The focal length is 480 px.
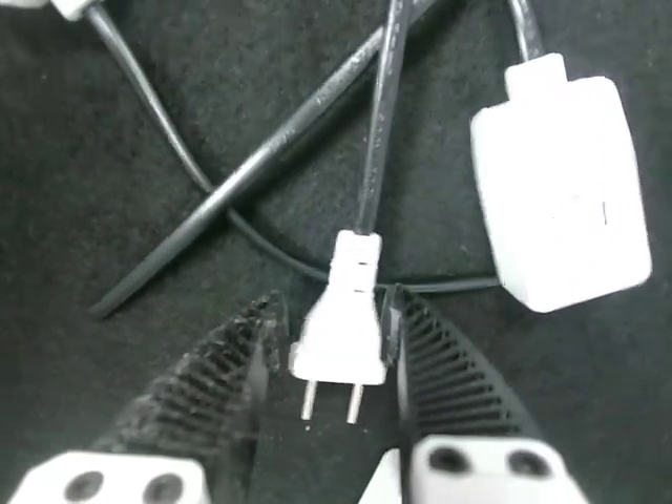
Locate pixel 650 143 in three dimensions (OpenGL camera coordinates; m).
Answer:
(0.082, 0.026, -0.122)

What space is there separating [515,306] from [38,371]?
13.3 cm

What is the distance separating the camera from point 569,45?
11.6 centimetres

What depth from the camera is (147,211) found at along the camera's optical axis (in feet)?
0.40

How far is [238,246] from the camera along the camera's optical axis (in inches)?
4.95

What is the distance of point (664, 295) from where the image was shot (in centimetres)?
13.2

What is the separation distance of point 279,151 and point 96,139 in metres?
0.05

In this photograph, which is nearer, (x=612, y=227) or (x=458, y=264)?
(x=612, y=227)

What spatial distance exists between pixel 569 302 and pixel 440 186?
0.135ft

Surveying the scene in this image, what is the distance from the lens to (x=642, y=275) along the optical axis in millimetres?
109

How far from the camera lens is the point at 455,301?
132 mm

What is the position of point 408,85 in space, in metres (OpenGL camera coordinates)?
(0.019, 0.039, -0.117)

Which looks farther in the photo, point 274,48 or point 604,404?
point 604,404

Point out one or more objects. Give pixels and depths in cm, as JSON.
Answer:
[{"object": "white plug", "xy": [341, 342], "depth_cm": 11.5}]

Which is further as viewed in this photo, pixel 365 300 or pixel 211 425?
pixel 365 300

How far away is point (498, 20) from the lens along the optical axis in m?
0.11

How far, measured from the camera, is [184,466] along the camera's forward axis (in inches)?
2.89

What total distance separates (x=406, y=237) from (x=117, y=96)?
8.0 cm
